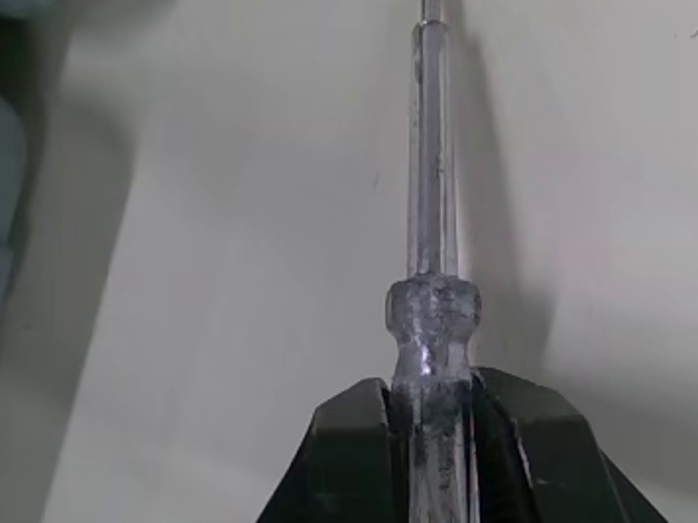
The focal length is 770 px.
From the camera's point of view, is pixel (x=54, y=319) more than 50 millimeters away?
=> Yes.
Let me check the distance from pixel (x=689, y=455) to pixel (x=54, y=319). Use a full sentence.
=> Going straight from pixel (x=689, y=455) to pixel (x=54, y=319) covers 98 millimeters.
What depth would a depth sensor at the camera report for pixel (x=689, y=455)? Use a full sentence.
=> Pixel (x=689, y=455) appears at a camera distance of 93 millimeters.
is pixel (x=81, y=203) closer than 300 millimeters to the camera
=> Yes.
